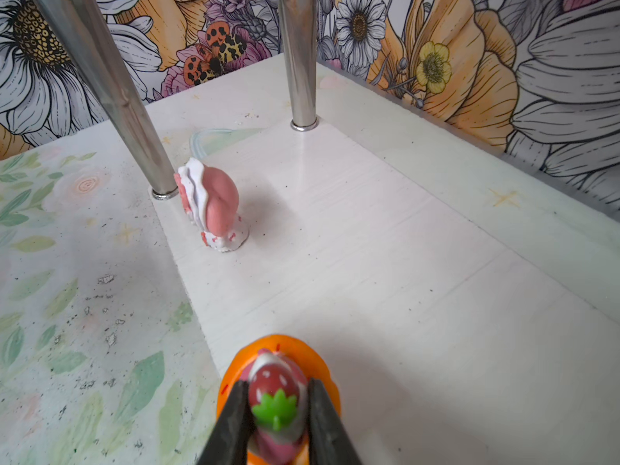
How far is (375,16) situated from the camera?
1.512 feet

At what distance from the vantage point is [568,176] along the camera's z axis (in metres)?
0.34

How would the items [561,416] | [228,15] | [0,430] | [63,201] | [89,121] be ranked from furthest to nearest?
[228,15] → [89,121] → [63,201] → [0,430] → [561,416]

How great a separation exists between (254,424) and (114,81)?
0.21 metres

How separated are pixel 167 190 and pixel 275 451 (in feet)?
0.73

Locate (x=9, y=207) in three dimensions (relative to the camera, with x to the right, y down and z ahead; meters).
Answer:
(-0.436, -0.035, 0.330)

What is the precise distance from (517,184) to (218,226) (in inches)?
12.93

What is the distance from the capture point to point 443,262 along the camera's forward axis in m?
0.19

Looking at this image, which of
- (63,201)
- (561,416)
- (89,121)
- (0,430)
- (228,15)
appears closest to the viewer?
(561,416)

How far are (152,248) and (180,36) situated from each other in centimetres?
44.7

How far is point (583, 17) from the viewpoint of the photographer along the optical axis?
28.6cm

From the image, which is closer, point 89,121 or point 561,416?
point 561,416

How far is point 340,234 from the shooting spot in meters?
0.20

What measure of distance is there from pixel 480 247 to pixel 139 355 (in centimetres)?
27.9

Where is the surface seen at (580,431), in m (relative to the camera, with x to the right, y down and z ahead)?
(0.122, 0.085, 0.131)

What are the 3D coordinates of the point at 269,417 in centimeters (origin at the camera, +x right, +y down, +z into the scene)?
(-1.2, 5.2, 7.5)

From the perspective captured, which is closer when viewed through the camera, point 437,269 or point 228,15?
point 437,269

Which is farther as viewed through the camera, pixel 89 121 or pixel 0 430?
pixel 89 121

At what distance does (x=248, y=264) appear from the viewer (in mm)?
188

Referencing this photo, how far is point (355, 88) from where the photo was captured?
1.563 ft

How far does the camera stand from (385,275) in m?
0.18

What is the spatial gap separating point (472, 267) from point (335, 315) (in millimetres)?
95

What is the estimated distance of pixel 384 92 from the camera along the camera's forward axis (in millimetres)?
504
